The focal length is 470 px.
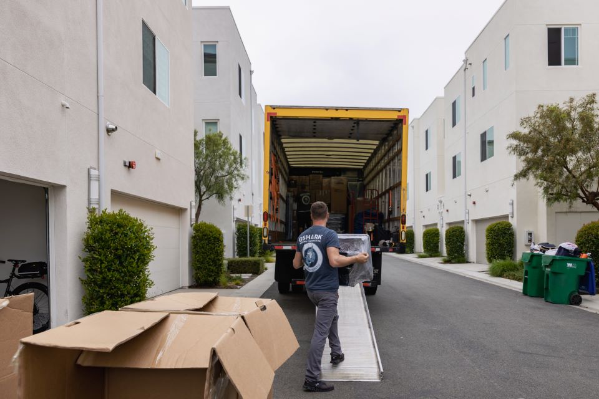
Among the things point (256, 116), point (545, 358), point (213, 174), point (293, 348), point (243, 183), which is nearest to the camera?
point (293, 348)

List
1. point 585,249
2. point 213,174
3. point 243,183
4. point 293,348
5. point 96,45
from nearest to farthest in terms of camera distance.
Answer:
1. point 293,348
2. point 96,45
3. point 585,249
4. point 213,174
5. point 243,183

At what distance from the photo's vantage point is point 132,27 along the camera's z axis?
354 inches

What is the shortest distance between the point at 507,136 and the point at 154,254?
11.1m

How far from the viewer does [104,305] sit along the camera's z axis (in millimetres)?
6828

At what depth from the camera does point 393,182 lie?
10.8m

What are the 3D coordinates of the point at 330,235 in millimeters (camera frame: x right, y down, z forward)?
(316, 367, 4863)

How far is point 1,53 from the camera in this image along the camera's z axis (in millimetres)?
5238

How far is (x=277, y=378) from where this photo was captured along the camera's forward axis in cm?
522

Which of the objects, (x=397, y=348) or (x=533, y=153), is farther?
(x=533, y=153)

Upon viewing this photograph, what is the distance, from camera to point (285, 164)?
1327 cm

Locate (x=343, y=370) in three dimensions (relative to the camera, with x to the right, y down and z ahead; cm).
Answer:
(48, 188, 523)

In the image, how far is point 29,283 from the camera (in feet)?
21.9

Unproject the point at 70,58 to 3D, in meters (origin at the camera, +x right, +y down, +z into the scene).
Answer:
(-3.25, -2.01, 6.76)

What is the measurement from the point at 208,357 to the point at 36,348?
0.67m

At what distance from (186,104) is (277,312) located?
10.6 metres

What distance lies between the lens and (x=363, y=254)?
16.0 ft

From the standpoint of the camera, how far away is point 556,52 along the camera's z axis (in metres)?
17.5

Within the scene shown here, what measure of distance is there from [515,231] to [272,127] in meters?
11.7

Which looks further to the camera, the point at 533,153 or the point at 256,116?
the point at 256,116

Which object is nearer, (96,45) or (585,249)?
(96,45)

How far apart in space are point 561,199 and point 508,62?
7.59 meters

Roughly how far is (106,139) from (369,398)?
5.76 m
